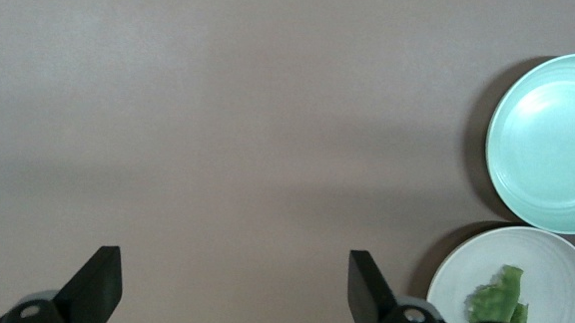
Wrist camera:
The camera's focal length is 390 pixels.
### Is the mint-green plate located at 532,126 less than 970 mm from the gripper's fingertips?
yes

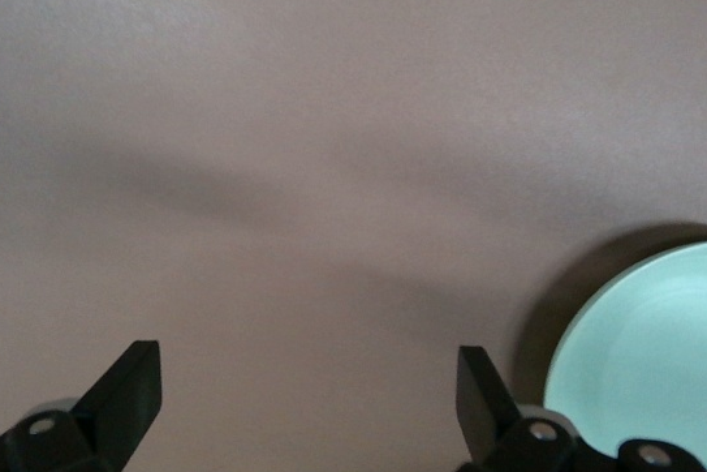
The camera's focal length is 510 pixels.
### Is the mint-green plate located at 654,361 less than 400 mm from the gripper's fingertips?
yes

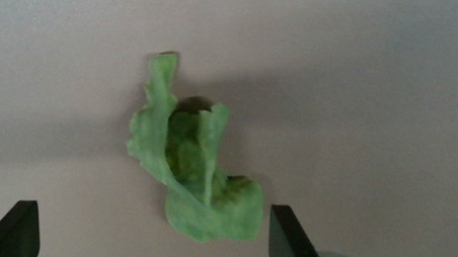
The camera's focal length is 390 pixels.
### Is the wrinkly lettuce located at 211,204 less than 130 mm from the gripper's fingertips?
yes

